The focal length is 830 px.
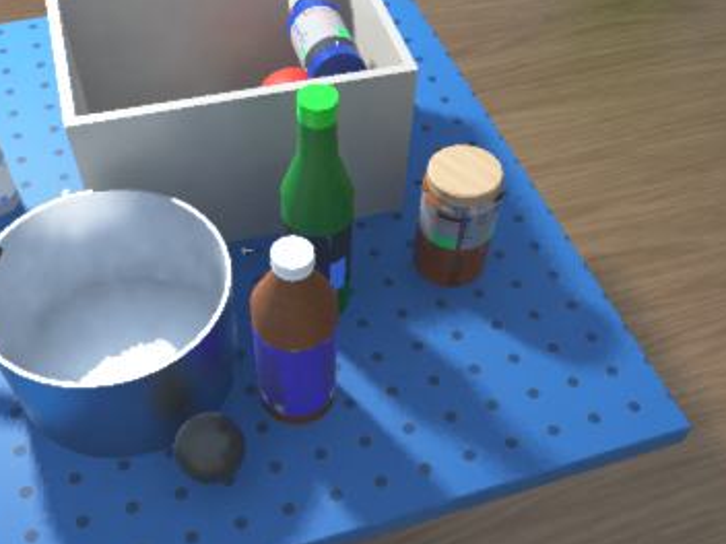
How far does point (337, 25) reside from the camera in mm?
777

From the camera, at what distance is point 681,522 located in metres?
1.357

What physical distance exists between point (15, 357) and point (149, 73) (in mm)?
341

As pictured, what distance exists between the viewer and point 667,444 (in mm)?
729

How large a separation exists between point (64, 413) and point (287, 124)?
0.310 meters

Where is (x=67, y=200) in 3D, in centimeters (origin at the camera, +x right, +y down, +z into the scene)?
(-24.9, -6.0, 70.2)

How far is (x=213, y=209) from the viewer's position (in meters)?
0.792

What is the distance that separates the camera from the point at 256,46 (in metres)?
0.903

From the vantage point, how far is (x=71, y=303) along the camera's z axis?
76.8 cm

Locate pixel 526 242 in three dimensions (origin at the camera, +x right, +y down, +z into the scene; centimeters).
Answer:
(16.5, -2.9, 84.9)

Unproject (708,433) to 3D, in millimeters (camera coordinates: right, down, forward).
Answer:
(611, 286, 1470)

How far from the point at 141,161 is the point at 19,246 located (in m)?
0.124

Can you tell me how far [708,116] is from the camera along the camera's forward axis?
203.5 cm

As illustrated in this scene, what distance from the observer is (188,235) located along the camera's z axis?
0.727 metres

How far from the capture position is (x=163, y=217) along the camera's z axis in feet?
2.379
